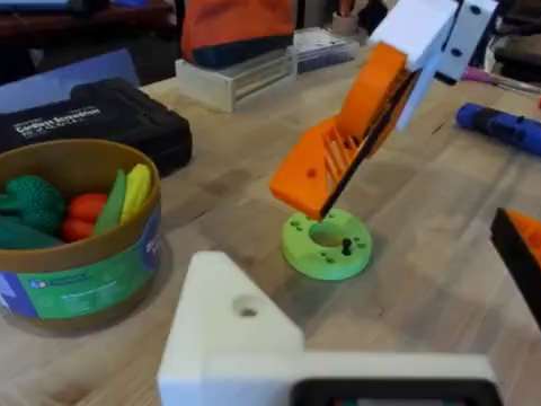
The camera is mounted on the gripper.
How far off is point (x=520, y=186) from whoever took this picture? 50.9 cm
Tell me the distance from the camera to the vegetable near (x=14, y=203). 30.9 cm
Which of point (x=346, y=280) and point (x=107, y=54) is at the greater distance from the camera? point (x=107, y=54)
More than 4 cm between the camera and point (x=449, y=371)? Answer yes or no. yes
